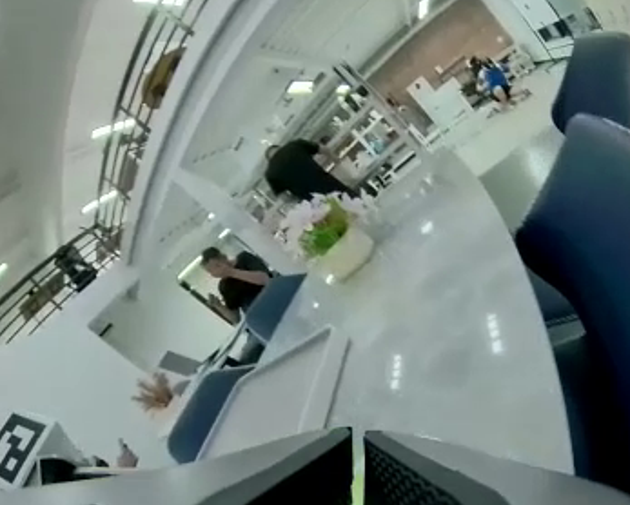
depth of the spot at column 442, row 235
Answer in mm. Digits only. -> 366
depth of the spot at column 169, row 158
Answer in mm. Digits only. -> 3147
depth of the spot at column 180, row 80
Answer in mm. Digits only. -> 2497
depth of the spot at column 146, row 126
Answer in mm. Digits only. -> 3362
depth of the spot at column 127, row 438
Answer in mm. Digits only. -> 2081
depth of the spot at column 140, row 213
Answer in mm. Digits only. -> 3788
